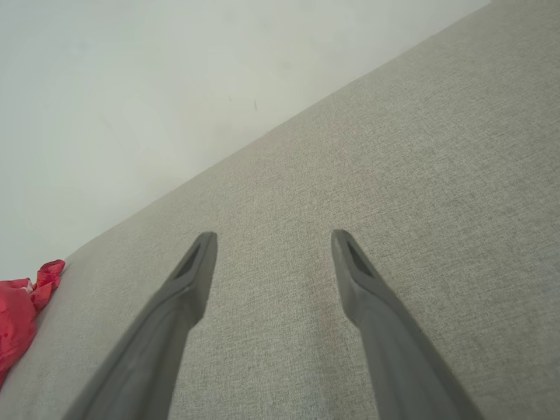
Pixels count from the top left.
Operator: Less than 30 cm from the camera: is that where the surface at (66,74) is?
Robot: no
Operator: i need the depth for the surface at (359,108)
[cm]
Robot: 30.5
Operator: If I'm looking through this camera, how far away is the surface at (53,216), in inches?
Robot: 28.7
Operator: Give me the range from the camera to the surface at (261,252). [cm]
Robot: 23.1
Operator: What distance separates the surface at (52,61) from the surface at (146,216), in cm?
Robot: 34.0
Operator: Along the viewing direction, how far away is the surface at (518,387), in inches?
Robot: 4.1
